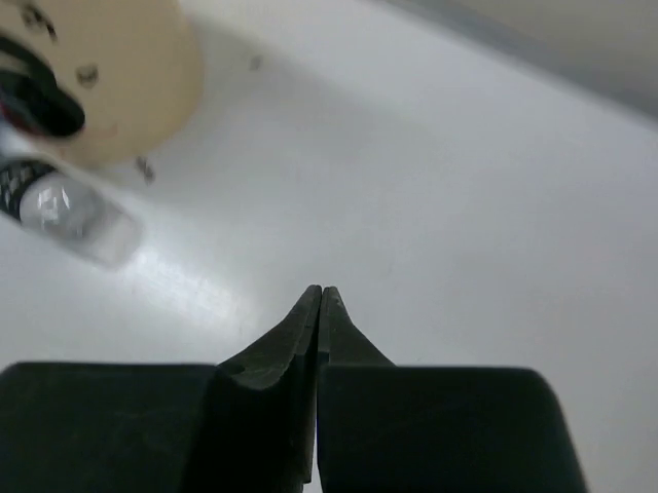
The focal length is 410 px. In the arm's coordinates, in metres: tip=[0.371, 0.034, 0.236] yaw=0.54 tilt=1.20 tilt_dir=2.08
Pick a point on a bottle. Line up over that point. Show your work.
Bottle: pixel (53, 204)
Spot straight below the gripper: (318, 344)
Error right in the picture: about -0.218 m
Error up in the picture: about 0.104 m
Picture right, in the arm's axes = (cos(yaw), sin(yaw)) = (cos(0.54), sin(0.54)) = (0.858, 0.514)
Picture up, in the arm's axes = (-sin(yaw), cos(yaw)) = (-0.514, 0.858)
Move = error right * picture right + error up * picture up = -0.218 * (0.858, 0.514) + 0.104 * (-0.514, 0.858) = (-0.240, -0.023) m
New position = tip + move = (0.371, 0.034) + (-0.240, -0.023) = (0.131, 0.011) m
Distance to move = sqrt((-0.240)^2 + (-0.023)^2) = 0.241 m
Lined up before the move (within 0.02 m)? 0.241 >= 0.02, so no
